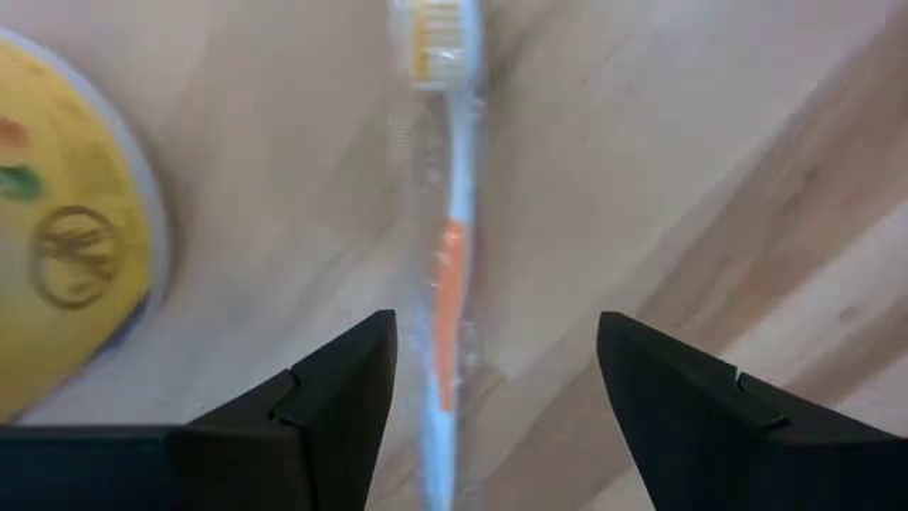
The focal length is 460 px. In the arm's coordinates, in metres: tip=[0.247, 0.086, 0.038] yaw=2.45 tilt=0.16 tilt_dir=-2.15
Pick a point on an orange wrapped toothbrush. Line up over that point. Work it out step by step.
Orange wrapped toothbrush: pixel (447, 270)
Where the gripper would land: (491, 297)
Error right in the picture ~ -0.014 m
Error up in the picture ~ 0.009 m
Picture right, in the arm's axes = (cos(yaw), sin(yaw)) = (cos(2.45), sin(2.45)) = (-0.770, 0.638)
Picture up, in the arm's axes = (-sin(yaw), cos(yaw)) = (-0.638, -0.770)
Move = error right * picture right + error up * picture up = -0.014 * (-0.770, 0.638) + 0.009 * (-0.638, -0.770) = (0.005, -0.016) m
Goal = tip + move = (0.247, 0.086) + (0.005, -0.016) = (0.252, 0.070) m
Distance to move = sqrt(0.005**2 + (-0.016)**2) = 0.017 m
Already lined up (within 0.02 m)? 0.017 < 0.02, so yes
